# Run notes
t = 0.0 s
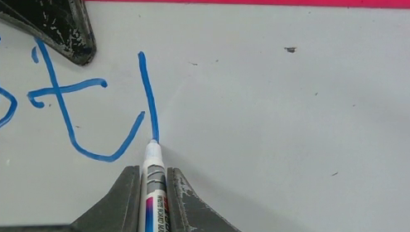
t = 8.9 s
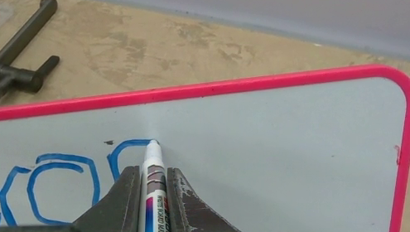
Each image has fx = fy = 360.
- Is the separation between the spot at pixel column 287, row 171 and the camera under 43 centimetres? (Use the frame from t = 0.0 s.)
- yep
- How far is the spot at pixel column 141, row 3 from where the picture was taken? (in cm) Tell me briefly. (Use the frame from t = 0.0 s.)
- That's 15 centimetres.
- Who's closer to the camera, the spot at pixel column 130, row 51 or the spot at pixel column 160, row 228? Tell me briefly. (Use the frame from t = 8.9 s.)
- I'd say the spot at pixel column 160, row 228.
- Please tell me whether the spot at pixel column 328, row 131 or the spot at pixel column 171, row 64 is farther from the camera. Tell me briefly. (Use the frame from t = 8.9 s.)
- The spot at pixel column 171, row 64 is the more distant one.
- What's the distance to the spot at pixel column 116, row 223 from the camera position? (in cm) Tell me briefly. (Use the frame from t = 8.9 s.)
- Somewhere near 8 centimetres.
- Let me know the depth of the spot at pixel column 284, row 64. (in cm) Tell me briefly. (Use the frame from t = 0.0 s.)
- It's 16 centimetres away.
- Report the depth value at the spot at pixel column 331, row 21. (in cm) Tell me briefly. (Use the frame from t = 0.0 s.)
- The spot at pixel column 331, row 21 sits about 16 centimetres away.
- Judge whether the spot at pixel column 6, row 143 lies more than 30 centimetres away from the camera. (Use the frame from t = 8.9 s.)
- nope
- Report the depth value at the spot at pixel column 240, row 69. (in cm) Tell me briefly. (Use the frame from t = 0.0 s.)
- Approximately 16 centimetres.
